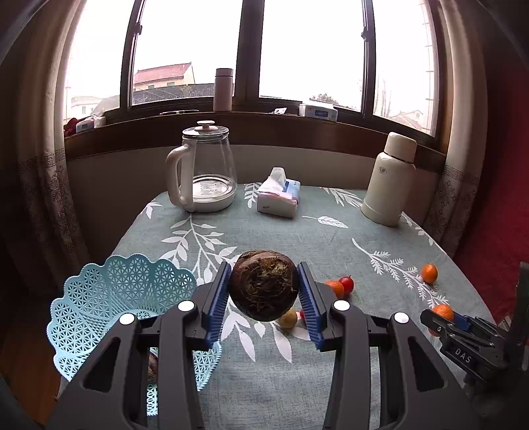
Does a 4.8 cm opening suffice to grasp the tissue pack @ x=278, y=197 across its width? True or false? false
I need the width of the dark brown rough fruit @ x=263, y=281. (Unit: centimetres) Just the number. 3.8
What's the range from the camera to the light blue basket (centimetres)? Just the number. 23.6
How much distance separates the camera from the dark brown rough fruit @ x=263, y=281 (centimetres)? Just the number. 10.2
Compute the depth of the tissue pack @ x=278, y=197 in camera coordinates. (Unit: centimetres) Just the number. 46.4
